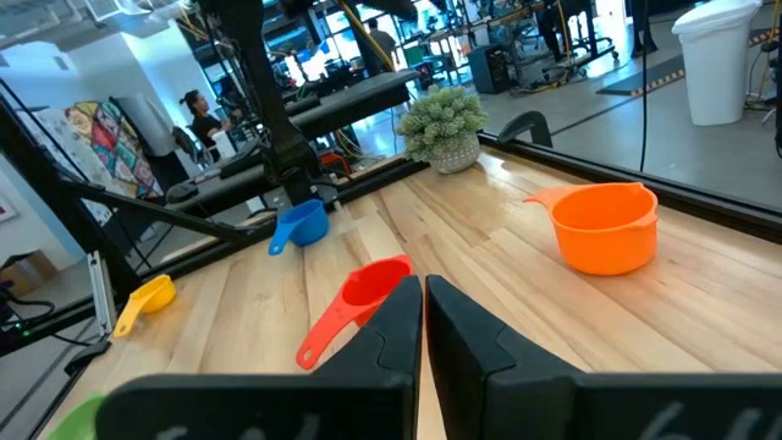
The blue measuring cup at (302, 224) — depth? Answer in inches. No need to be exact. Somewhere near 25in.
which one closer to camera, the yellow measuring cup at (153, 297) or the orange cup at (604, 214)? The orange cup, by the look of it.
